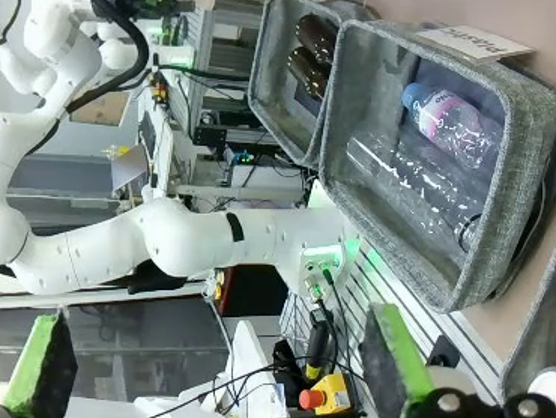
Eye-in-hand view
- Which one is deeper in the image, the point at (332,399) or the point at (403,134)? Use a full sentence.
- Between the point at (332,399) and the point at (403,134), the one that lies farther from the camera is the point at (332,399).
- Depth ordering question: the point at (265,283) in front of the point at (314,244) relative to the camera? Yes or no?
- no
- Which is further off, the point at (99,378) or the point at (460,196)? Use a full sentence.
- Seen from the camera, of the point at (99,378) and the point at (460,196) the further one is the point at (99,378).
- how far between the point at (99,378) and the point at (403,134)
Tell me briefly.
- Straight-line distance, the point at (99,378) to the point at (403,134): 339.7cm.
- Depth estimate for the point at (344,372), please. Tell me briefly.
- From the lens, the point at (344,372) is about 104.4cm away.
